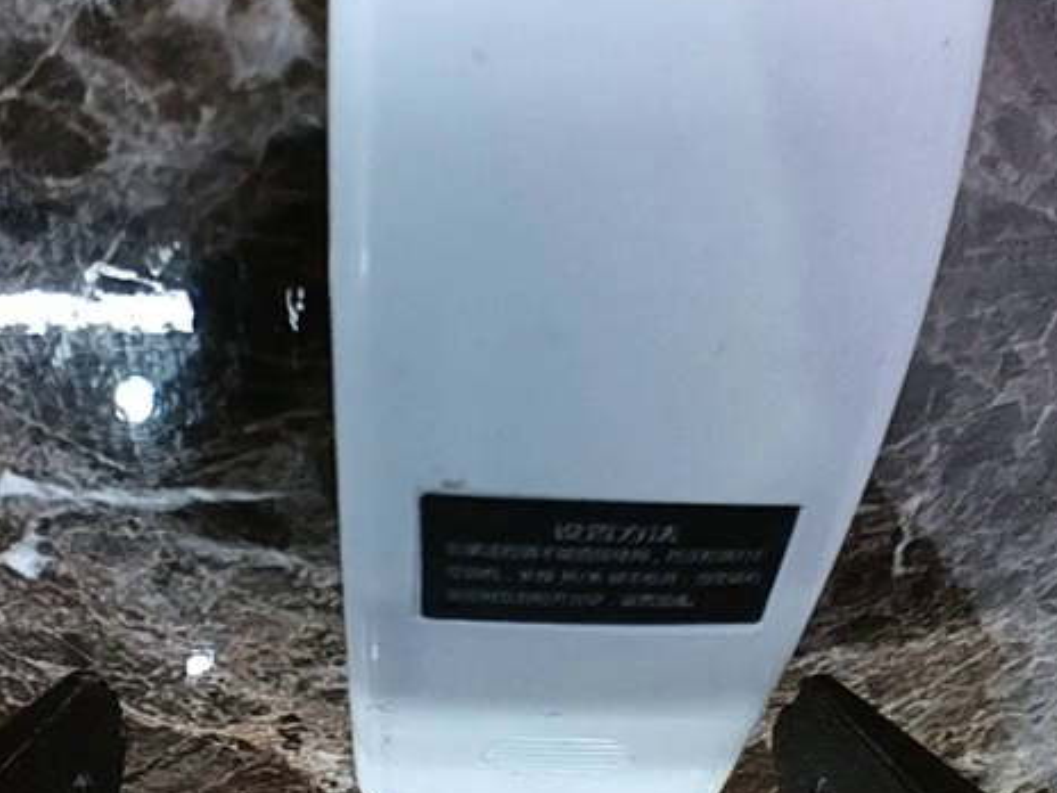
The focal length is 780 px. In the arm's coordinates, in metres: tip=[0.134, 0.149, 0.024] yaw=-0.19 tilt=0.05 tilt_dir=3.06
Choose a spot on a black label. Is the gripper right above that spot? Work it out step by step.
Black label: pixel (559, 561)
Spot straight below the gripper: (452, 731)
Gap right in the picture ≈ 0.011 m
Gap up in the picture ≈ 0.035 m
Picture right, in the arm's axes = (cos(yaw), sin(yaw)) = (cos(-0.19), sin(-0.19)) = (0.982, -0.189)
Picture up, in the arm's axes = (-sin(yaw), cos(yaw)) = (0.189, 0.982)
Move = gap right · picture right + gap up · picture up = 0.011 · (0.982, -0.189) + 0.035 · (0.189, 0.982) = (0.017, 0.032) m
Goal = tip + move = (0.134, 0.149) + (0.017, 0.032) = (0.151, 0.181) m
Length of the move = √(0.017² + 0.032²) = 0.036 m
Lined up (within 0.02 m)? 0.036 ≥ 0.02, so no
